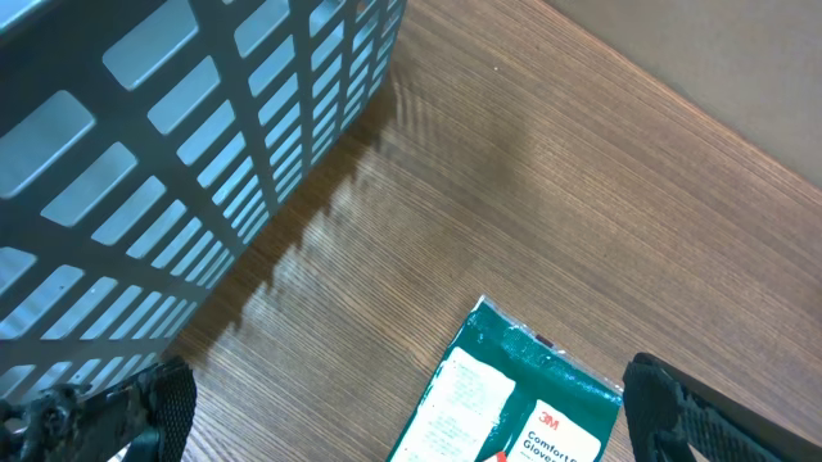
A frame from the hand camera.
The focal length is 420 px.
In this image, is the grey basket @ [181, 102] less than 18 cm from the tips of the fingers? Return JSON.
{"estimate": true}

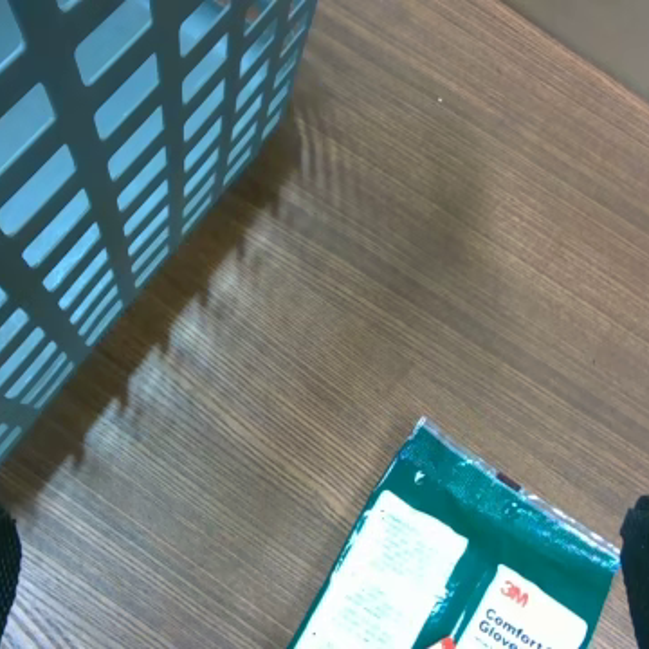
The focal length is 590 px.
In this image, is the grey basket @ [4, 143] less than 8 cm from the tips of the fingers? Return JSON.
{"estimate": false}

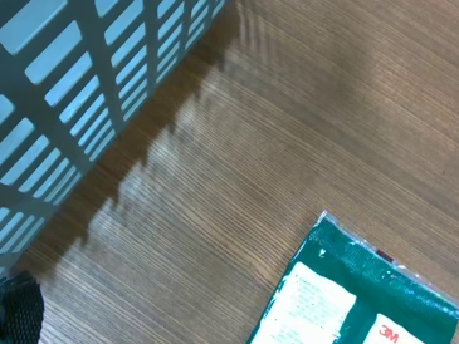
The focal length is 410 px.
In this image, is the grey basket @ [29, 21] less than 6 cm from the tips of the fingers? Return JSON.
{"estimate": false}

